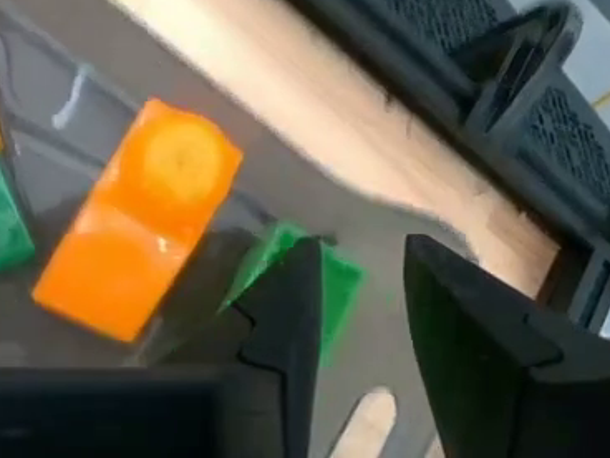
Query: To bring the orange block at (164, 185) to the small green block at (342, 274), should the robot move it toward the left or the right side of the image?
Result: right
Query: Is the orange block at (164, 185) skinnier than 0.01 metres? Return a boolean.
Result: false
Query: If the robot picked up the orange block at (164, 185), which way would it have to carry it in the image to reach the small green block at (342, 274), down or up?
Result: down
